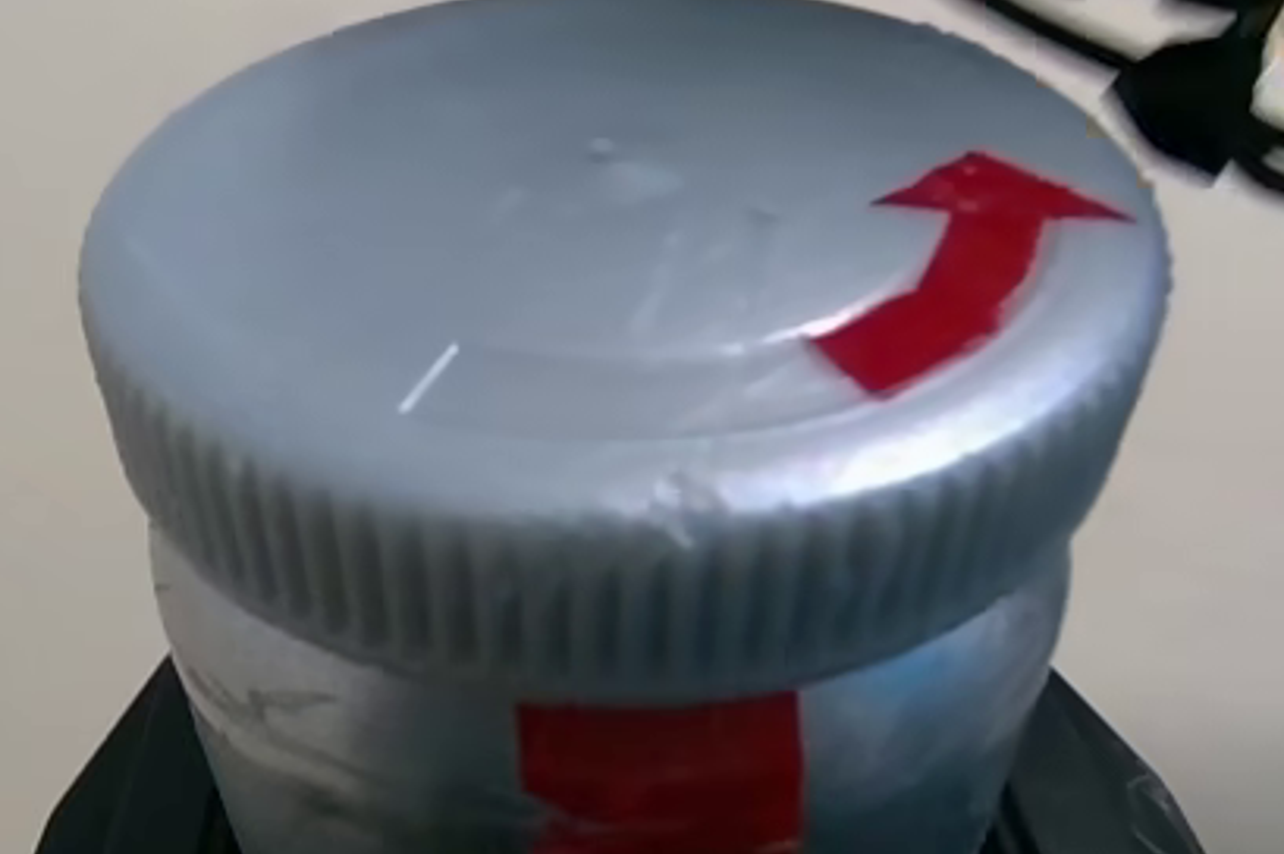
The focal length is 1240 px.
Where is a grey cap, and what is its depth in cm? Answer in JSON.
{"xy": [598, 337], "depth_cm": 6.1}
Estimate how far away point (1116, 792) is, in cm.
8.5
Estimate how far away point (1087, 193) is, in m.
0.068
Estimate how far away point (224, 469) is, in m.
0.058
